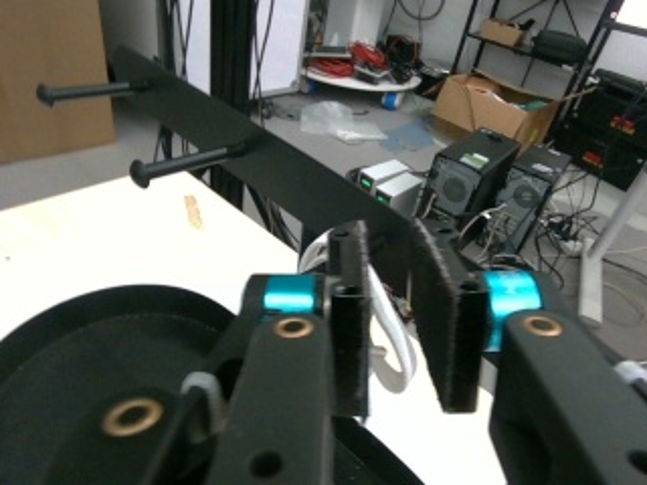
<question>How far back from the point at (464,318) is the point at (59,316) along the optical axis?</question>
<answer>210mm</answer>
<question>Any idea how far the point at (108,294) is from the point at (59,316)?</question>
<answer>31mm</answer>
<question>Between the point at (459,93) and the point at (464,318), what's the distance?</question>
<answer>2537mm</answer>
<question>Tell me the distance between the point at (609,77) and the point at (59,241).</question>
<answer>2637mm</answer>
